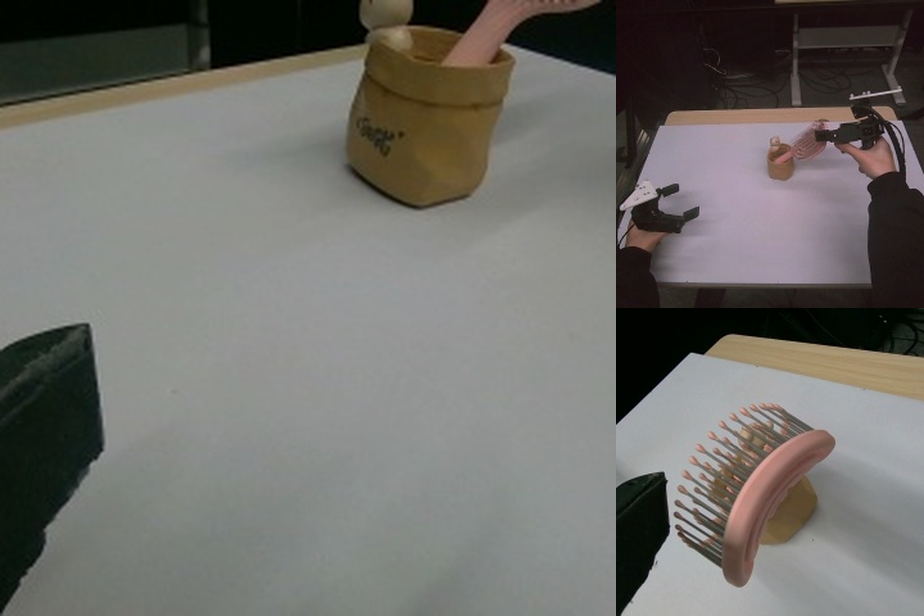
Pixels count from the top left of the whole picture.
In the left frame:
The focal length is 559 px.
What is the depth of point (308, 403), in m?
0.20
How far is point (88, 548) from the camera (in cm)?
14.8
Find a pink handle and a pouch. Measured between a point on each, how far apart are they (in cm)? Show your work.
Pink handle: at (494, 29), depth ≈ 29.3 cm
Pouch: at (432, 121), depth ≈ 28.0 cm
Gap across the image ≈ 6.4 cm
Depth gap = 29.3 - 28.0 = 1.3 cm
Total distance = √(gap across the image² + depth gap²) = √(6.4² + 1.3²) = 6.5 cm
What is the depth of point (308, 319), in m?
0.23
